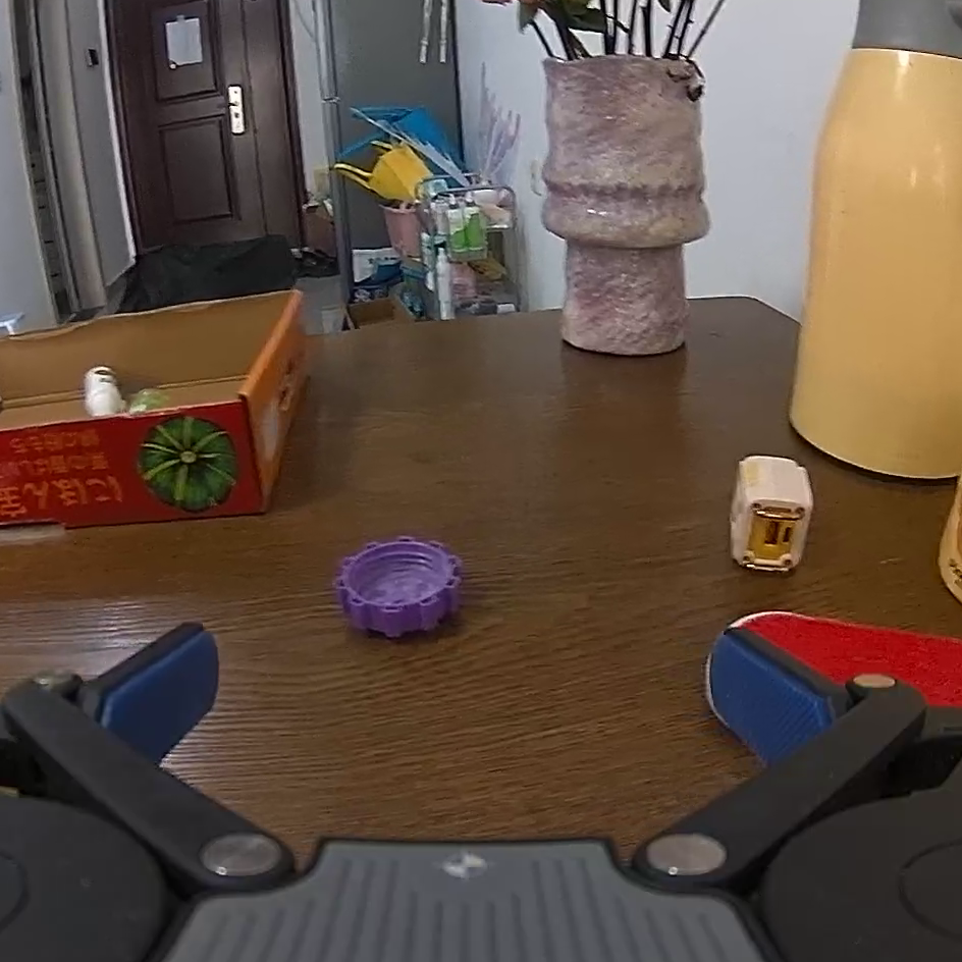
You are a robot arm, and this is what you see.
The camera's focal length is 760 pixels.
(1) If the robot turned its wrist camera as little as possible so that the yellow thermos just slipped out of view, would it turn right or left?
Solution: left
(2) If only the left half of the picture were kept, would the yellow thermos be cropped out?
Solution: yes
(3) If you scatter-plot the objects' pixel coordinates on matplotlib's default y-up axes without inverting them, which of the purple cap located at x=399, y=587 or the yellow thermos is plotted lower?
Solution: the yellow thermos
